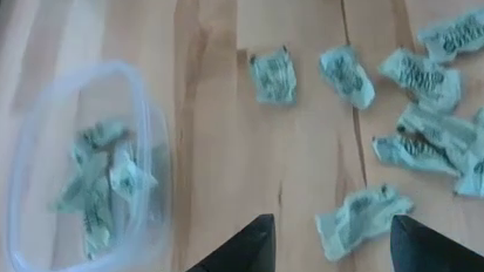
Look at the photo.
if the hand moves 80 mm straight ahead, does it still fall short of the green packet at pixel column 462, row 34
[A] No [B] Yes
[B]
Distance from the jaw tips to the container at pixel column 100, row 95 along the approach axis?
[A] 150 mm [B] 103 mm [C] 219 mm
[C]
What lateral correction lines the TCP up with the container at pixel column 100, row 95?
[A] 178 mm to the right [B] 178 mm to the left
[B]
The gripper needs to line up with the green packet at pixel column 462, row 34; what side-to-side move does that take?
[A] 95 mm to the left [B] 95 mm to the right
[B]
